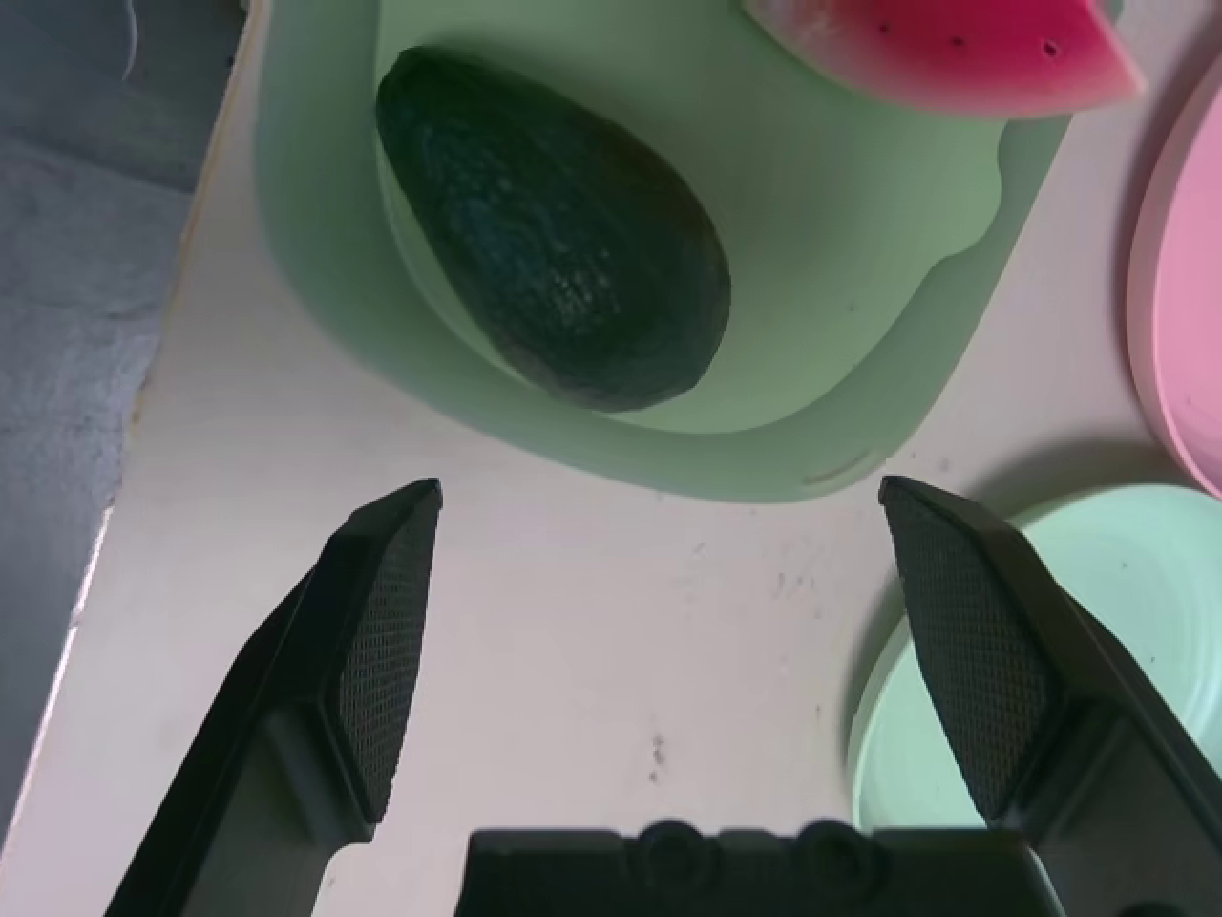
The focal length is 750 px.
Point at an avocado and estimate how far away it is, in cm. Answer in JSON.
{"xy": [556, 230], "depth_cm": 15.5}
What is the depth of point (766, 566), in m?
0.257
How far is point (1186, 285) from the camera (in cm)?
25.3
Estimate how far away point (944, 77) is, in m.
0.175
